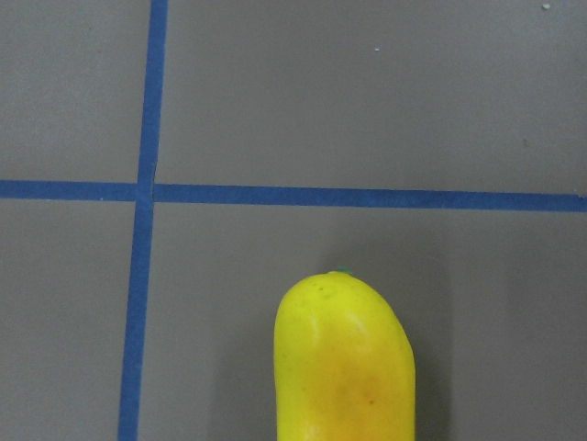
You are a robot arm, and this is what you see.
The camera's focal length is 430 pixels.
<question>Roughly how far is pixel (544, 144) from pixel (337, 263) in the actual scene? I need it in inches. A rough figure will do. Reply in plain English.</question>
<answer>Measured in 3D, the distance from pixel (544, 144) to pixel (337, 263) is 5 in.</answer>
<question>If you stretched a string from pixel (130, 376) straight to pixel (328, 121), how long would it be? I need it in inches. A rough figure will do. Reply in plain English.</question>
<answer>The Euclidean distance from pixel (130, 376) to pixel (328, 121) measures 7 in.</answer>
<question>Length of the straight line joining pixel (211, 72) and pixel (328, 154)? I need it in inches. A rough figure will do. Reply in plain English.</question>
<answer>Taking depth into account, pixel (211, 72) and pixel (328, 154) are 3 in apart.</answer>
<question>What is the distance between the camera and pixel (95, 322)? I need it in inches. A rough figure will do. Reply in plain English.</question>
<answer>From the viewpoint of this photo, pixel (95, 322) is 9 in away.</answer>
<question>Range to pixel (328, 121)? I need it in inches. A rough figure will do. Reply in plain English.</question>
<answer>Pixel (328, 121) sits 9 in from the camera.</answer>
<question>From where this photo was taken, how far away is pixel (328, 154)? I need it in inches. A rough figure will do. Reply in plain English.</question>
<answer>By my estimate, pixel (328, 154) is 9 in from the camera.</answer>
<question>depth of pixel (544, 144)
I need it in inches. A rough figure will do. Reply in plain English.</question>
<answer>The distance from the camera to pixel (544, 144) is 9 in.</answer>
